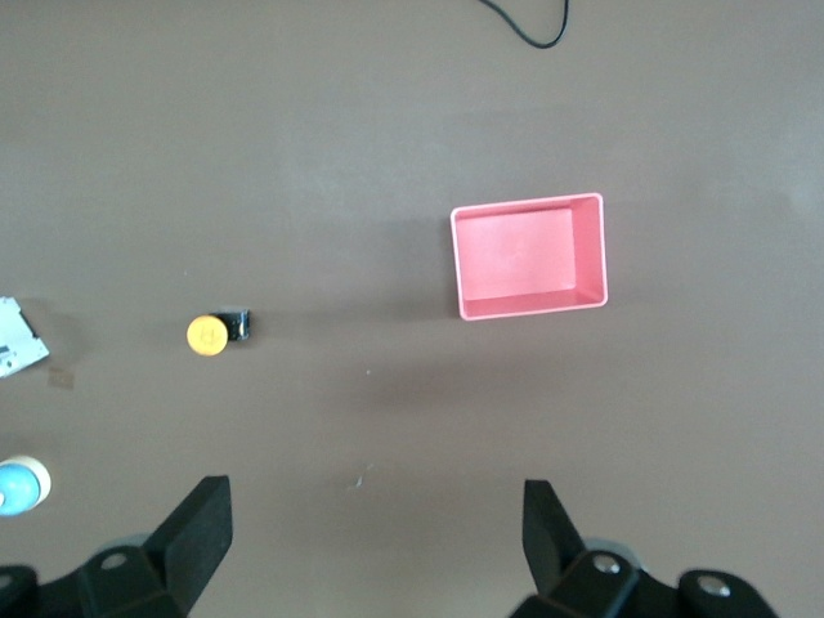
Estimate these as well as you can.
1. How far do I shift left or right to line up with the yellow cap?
left: 19 cm
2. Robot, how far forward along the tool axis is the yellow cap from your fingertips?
around 32 cm
